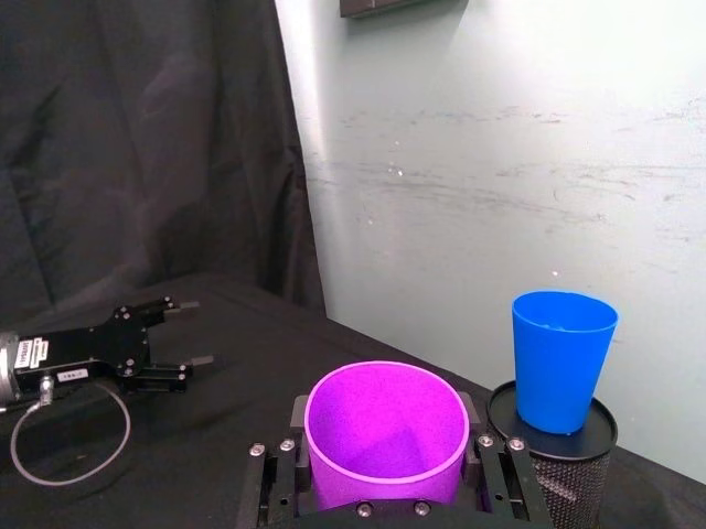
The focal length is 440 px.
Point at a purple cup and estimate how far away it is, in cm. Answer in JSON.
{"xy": [386, 423], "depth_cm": 16.8}
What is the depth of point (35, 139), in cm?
68.9
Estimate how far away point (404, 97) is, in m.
0.818
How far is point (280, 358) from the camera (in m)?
0.573
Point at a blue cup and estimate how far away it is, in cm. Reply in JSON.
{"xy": [557, 353], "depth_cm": 26.2}
